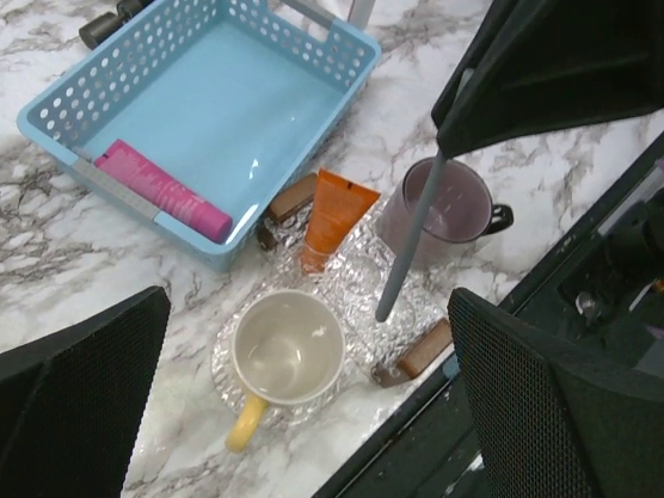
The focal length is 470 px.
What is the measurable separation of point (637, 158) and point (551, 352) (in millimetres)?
681

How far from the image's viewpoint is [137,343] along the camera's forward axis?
0.128 m

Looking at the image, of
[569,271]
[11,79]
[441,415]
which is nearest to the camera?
[441,415]

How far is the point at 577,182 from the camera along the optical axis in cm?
59.6

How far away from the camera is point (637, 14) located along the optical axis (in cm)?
14.5

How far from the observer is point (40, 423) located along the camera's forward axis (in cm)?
8.6

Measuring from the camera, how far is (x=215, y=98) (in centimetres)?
51.7

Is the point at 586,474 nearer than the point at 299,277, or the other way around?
the point at 586,474

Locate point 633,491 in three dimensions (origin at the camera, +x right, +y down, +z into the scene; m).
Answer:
(0.041, 0.033, 0.064)

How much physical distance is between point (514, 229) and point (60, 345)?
1.718 feet

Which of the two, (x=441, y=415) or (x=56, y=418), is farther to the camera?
(x=441, y=415)

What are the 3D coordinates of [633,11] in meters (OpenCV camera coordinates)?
(0.095, -0.075, 0.145)

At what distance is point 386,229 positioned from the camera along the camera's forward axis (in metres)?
0.467

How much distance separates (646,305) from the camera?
54.4 cm

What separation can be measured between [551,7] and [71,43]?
0.530 metres

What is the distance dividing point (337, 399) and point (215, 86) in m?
0.361

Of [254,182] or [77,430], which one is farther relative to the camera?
[254,182]

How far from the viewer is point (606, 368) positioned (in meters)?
0.084

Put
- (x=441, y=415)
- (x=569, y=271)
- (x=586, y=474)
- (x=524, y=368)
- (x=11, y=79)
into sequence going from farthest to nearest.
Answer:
(x=569, y=271) > (x=11, y=79) > (x=441, y=415) > (x=524, y=368) > (x=586, y=474)

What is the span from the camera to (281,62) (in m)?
0.556

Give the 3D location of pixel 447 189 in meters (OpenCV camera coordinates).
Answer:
(0.117, -0.061, 0.476)

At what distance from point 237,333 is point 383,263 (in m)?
0.205

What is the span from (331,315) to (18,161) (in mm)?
342
